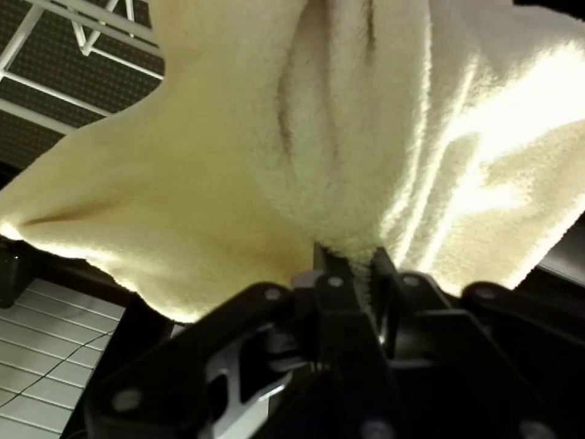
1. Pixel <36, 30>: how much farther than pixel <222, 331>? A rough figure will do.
1.2 m.
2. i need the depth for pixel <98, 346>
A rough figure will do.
1.4 m.
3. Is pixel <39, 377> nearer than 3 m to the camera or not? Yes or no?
Yes.
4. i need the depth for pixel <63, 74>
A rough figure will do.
1.3 m.
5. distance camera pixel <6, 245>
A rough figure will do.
1.2 m.
